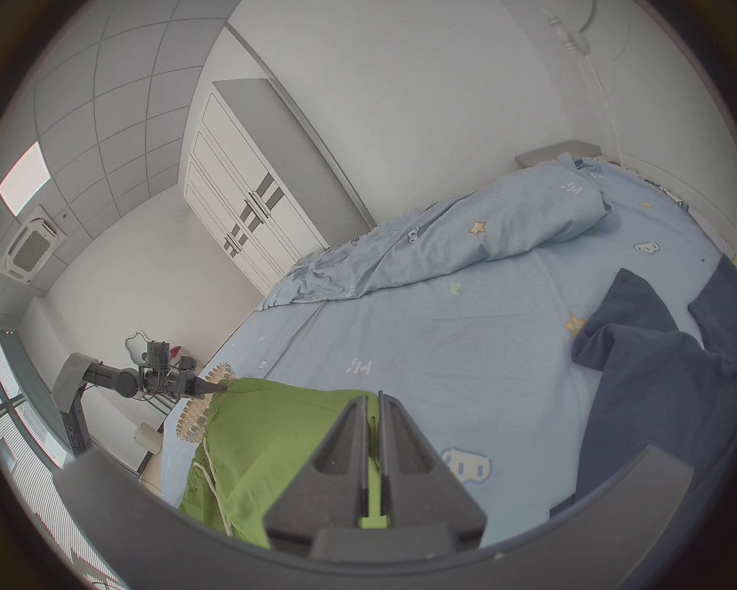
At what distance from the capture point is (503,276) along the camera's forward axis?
12.12 inches

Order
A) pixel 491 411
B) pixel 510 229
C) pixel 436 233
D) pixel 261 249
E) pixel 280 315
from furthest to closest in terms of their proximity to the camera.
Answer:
pixel 261 249 → pixel 280 315 → pixel 436 233 → pixel 510 229 → pixel 491 411

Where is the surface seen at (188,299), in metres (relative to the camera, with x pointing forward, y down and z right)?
(2.108, 0.040, -2.401)

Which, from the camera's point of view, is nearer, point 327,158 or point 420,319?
point 420,319

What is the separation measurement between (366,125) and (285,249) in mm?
1119

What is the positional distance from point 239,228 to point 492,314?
2.069 metres

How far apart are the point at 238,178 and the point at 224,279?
159.6 cm

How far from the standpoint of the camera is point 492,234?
1.118ft

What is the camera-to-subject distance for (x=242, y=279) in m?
2.428

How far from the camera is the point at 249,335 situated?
915mm

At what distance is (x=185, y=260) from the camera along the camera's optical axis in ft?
6.497

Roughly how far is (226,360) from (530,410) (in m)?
1.110

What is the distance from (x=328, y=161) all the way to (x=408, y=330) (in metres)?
1.570

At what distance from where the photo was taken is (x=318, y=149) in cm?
132.8

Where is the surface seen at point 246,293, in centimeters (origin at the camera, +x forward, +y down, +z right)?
(249.4, -3.2, -166.7)

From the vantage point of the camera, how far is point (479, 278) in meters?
0.343

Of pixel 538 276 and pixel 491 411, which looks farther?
pixel 538 276

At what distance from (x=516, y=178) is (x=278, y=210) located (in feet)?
4.557

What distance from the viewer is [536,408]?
145 mm

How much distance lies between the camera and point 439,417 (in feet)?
0.666

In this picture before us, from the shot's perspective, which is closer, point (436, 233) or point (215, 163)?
point (436, 233)

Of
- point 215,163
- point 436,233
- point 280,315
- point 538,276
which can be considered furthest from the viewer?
point 215,163

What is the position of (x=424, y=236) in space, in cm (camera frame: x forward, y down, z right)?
(48.1, -15.1, 14.4)
